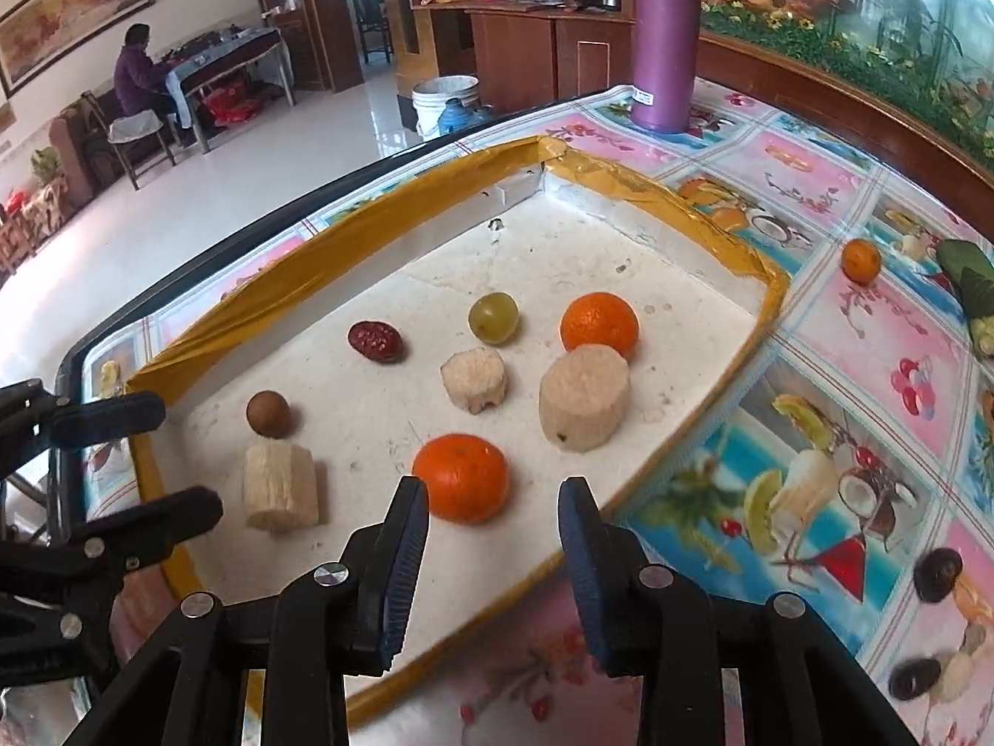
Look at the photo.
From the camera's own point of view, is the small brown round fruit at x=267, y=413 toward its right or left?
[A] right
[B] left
[B]
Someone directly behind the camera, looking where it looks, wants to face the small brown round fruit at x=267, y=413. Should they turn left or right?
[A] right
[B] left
[B]
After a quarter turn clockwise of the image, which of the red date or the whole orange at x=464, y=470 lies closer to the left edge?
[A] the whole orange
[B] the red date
[A]
